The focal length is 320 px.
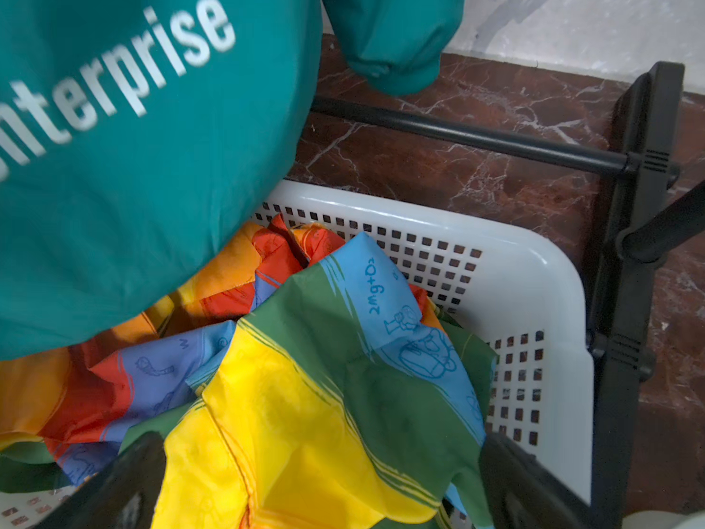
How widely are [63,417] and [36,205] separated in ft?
0.429

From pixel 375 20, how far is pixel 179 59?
13.7 centimetres

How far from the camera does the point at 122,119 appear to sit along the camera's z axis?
15.0cm

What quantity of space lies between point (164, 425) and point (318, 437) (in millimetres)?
96

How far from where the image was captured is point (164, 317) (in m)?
0.233

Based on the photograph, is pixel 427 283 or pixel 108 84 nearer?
pixel 108 84

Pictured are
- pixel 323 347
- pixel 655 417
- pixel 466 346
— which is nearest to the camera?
pixel 323 347

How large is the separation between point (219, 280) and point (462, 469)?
194 millimetres

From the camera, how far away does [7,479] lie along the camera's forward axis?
18.5cm

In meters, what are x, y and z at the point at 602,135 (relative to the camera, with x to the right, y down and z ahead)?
(0.249, -0.121, 0.349)

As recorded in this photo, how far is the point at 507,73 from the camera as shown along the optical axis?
0.395 meters

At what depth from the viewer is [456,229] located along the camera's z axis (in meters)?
0.209

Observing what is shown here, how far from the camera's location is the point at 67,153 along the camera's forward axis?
140 millimetres

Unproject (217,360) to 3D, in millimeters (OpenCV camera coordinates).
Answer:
(-89, 59, 202)

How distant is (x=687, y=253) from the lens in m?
0.298

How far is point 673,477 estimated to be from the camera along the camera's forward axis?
241 mm

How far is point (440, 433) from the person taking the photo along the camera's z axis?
0.159 meters

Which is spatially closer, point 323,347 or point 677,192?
point 323,347

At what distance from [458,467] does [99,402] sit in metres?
0.227

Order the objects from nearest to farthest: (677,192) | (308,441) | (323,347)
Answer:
(308,441) < (323,347) < (677,192)

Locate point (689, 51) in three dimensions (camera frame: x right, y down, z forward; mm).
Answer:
(339, -201, 361)

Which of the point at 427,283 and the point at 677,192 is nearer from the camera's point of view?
the point at 427,283

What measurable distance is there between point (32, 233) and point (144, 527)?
13.7 cm
